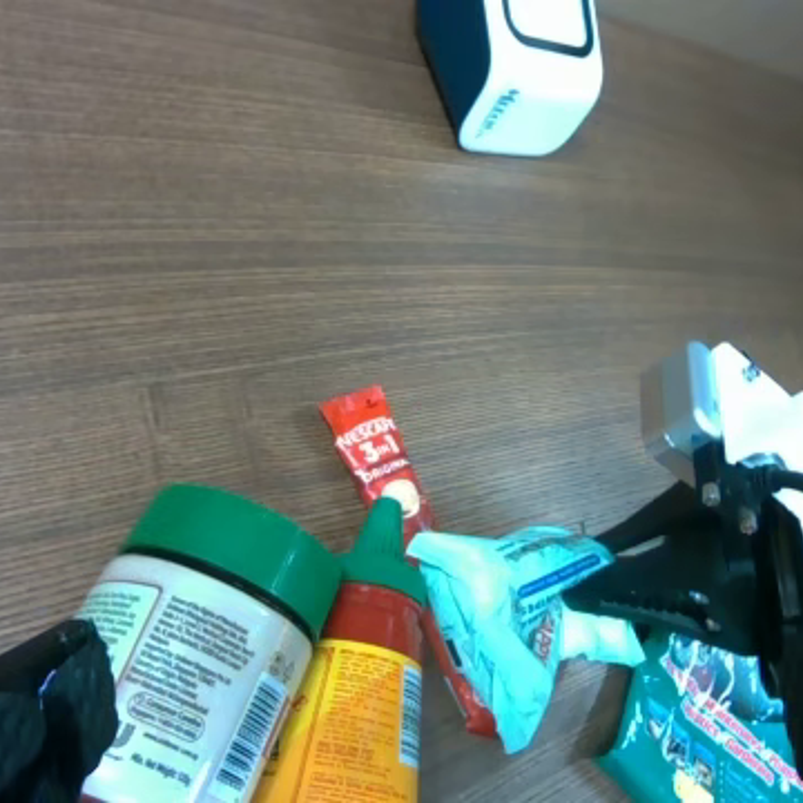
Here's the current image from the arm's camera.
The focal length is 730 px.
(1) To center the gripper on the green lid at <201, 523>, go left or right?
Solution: left
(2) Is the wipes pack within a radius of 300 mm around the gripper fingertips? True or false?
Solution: true
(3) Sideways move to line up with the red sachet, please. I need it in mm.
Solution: 37 to the left
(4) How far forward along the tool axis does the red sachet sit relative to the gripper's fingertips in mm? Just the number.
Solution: 196
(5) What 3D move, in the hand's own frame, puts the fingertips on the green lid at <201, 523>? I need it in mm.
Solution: 72 to the left, 49 down, 99 forward
